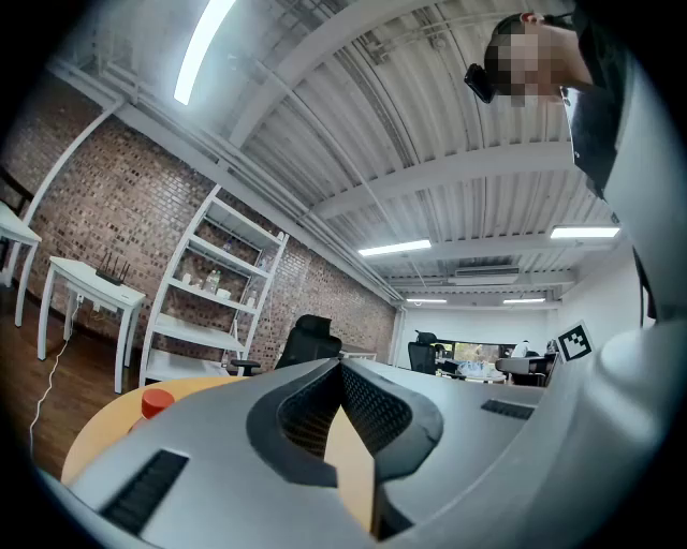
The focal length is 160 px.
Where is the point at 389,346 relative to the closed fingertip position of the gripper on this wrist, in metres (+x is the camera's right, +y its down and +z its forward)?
(1.690, 2.718, 5.620)

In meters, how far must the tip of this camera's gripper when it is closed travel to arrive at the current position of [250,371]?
1.30

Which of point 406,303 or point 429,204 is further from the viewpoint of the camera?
point 406,303

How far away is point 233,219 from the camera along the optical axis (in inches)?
56.86

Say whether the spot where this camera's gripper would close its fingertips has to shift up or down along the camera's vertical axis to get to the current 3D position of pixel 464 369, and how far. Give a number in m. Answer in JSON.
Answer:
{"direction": "down", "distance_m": 1.058}

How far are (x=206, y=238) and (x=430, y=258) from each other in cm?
355.7

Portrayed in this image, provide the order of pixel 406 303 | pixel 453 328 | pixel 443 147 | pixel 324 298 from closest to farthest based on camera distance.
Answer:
pixel 443 147, pixel 324 298, pixel 453 328, pixel 406 303

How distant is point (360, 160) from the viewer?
67.00 inches

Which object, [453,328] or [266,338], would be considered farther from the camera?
[453,328]

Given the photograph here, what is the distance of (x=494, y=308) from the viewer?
365.4cm

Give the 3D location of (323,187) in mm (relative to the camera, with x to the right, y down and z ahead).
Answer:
(-302, -1284, 2231)

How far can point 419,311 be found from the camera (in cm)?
522.1

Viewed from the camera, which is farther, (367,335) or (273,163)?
(367,335)

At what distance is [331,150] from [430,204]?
149.9 cm

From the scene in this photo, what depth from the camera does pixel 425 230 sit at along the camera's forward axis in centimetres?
256.2

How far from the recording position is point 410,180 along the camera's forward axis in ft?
5.14

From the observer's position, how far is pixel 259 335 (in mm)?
2137

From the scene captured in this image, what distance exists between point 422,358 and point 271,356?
6.987ft

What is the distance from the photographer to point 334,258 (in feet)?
11.35

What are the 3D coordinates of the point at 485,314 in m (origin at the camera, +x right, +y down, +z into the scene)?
(4.223, 1.228, 3.890)

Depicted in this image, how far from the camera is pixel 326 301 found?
130.21 inches

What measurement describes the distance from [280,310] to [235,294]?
2.473 feet

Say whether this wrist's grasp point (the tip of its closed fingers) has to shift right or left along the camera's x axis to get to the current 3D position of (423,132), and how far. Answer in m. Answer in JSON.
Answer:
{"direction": "right", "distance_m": 0.767}

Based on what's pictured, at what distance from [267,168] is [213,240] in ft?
4.26

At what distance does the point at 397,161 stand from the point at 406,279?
3.61 meters

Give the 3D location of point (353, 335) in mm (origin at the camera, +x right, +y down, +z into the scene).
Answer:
(246, 1578, 4018)

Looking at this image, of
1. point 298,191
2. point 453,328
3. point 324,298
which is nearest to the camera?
point 298,191
